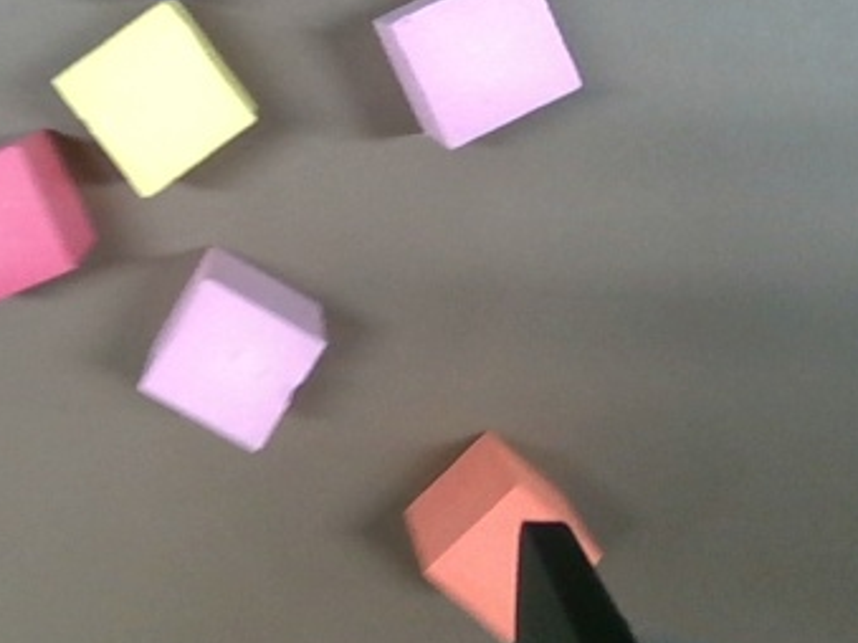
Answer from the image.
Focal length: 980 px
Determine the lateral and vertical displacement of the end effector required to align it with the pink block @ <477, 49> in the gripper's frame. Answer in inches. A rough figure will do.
Move the gripper 3 in right and 4 in up.

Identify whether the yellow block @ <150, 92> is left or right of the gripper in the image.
left

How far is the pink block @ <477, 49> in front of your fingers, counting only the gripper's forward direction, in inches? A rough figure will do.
10 in along the approach axis.

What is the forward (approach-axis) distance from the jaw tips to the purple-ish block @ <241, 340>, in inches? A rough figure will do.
11 in from the fingertips.

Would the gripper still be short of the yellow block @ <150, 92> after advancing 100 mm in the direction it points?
yes

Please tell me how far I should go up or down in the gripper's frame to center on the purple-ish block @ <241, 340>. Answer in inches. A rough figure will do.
It's 1 in down in the gripper's frame.

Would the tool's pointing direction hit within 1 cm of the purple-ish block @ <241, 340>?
no

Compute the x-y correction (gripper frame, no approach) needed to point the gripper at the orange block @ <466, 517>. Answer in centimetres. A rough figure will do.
Move 9 cm right and 12 cm down.

